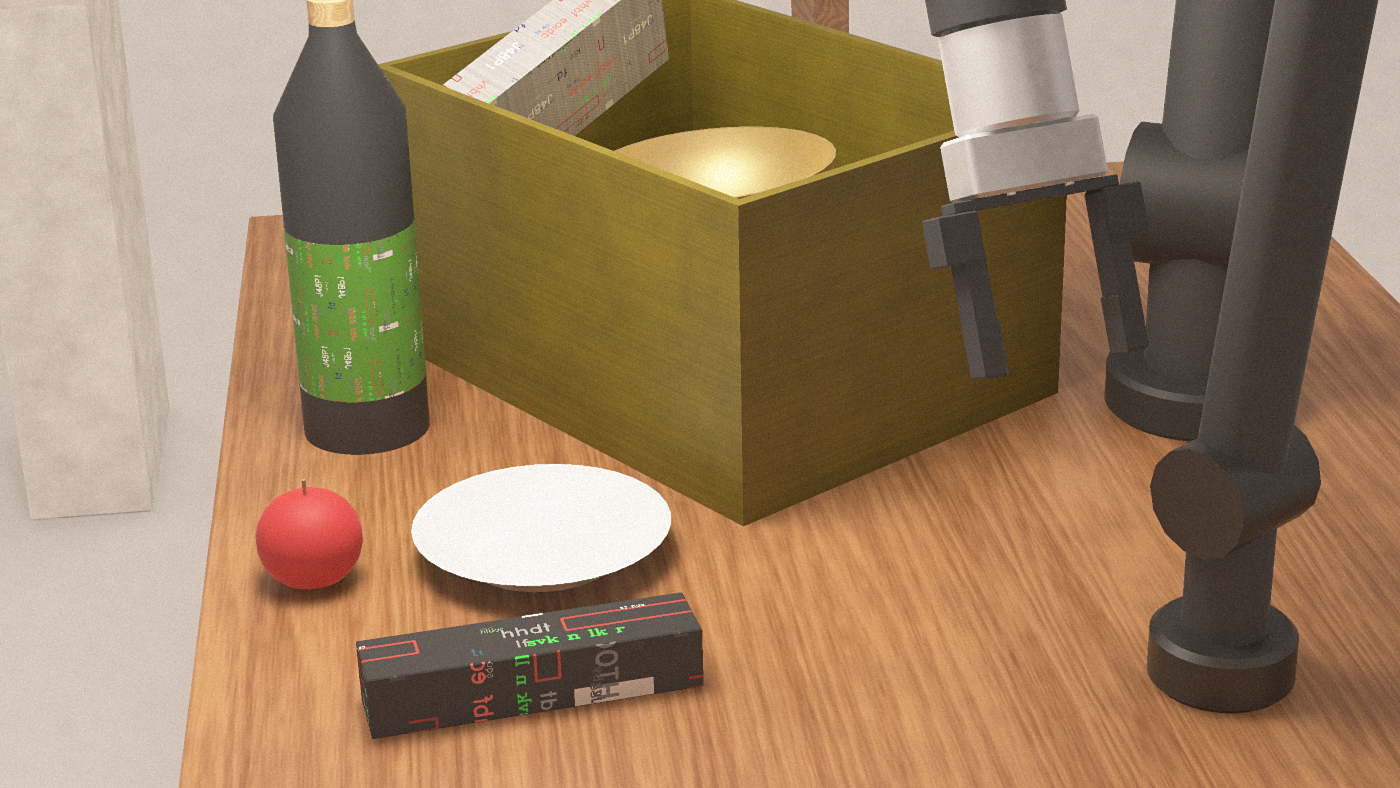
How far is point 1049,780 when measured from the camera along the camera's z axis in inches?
50.93

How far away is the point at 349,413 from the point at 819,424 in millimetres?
327

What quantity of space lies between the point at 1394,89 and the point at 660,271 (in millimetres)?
3585

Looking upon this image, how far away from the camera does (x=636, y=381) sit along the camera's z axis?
160.8 centimetres

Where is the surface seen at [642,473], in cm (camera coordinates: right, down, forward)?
(-3.9, 5.4, 163.5)

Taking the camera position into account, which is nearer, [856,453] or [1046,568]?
[1046,568]

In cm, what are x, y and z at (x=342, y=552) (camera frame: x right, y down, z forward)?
(-21.8, 9.7, 147.6)

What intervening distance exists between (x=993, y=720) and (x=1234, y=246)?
0.972ft

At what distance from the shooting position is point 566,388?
1677 millimetres

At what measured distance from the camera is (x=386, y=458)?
1.664 metres

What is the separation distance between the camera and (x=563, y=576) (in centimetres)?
150.0

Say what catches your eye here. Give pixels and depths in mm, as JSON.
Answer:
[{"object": "bottle", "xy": [350, 243], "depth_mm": 1605}]

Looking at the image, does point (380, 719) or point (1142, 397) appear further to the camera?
point (1142, 397)

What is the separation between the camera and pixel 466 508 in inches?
61.58

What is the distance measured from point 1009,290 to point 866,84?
0.218 metres

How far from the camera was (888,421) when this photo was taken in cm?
162.4

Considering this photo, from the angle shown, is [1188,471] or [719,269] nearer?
[1188,471]

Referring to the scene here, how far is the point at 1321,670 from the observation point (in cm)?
138.8
